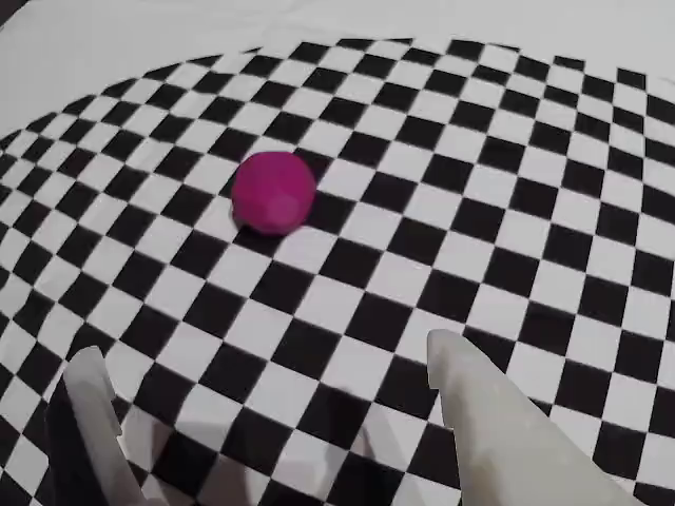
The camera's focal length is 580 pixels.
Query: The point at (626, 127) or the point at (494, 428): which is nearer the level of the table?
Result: The point at (626, 127).
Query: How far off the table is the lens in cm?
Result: 18.8 centimetres.
